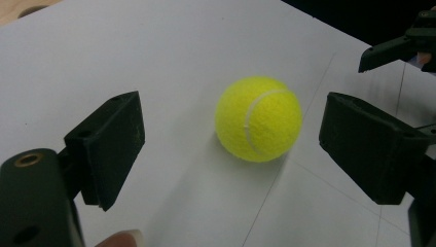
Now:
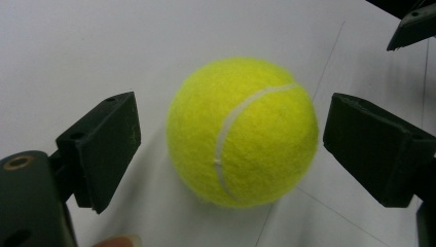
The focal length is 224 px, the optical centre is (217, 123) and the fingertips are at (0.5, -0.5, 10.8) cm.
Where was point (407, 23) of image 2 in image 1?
[366, 55]
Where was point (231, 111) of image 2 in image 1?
[253, 101]
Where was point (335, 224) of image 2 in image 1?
[323, 188]
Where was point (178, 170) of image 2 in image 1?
[223, 135]
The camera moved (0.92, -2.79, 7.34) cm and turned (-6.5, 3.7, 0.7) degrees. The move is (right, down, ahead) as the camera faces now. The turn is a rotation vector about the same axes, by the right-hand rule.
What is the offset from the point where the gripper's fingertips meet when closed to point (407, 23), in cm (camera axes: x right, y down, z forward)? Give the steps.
Match in image 1: (366, 55)
Lens distortion: small
Without the rotation = (366, 55) rotated by (6.5, -3.7, -0.7) degrees = (351, 28)
Parallax in x = 351 - 407 = -56 px
Pixels from centre = 351 - 217 = 134 px
Depth = (focal length · move right - pixels from centre · move ahead) / parallax = (224 · 0.92 - 134 · 7.34) / (-56) = (206.08 - 983.56) / (-56) = -777.48 / (-56) = 13.9 cm
Right of the camera = (x - centre x) · depth / focal length = (407 - 217) · 13.9 / 224 = 11.8 cm
Down from the camera = (y - centre y) · depth / focal length = (23 - 123) · 13.9 / 224 = -6.2 cm
Offset = (right, down, depth) - fingertips = (11.8, -6.2, 13.9) - (0.5, -0.5, 10.8) = (11.3, -5.7, 3.1) cm
Between the fingers? no
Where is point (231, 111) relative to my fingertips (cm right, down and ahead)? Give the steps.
Match in image 1: (253, 101)
Lens distortion: small
Without the rotation = (253, 101) rotated by (6.5, -3.7, -0.7) degrees = (238, 75)
Parallax in y = 75 - 111 = -36 px
Pixels from centre = 75 - 123 = -48 px
Depth = (focal length · move down - pixels from centre · move ahead) / parallax = (224 · (-2.79) - (-48) · 7.34) / (-36) = (-624.96 - (-352.32)) / (-36) = -272.64 / (-36) = 7.6 cm
Right of the camera = (x - centre x) · depth / focal length = (231 - 217) · 7.6 / 224 = 0.5 cm
Down from the camera = (y - centre y) · depth / focal length = (111 - 123) · 7.6 / 224 = -0.4 cm
Offset = (right, down, depth) - fingertips = (0.5, -0.4, 7.6) - (0.5, -0.5, 10.8) = (0.0, 0.1, -3.2) cm
Between the fingers? maybe
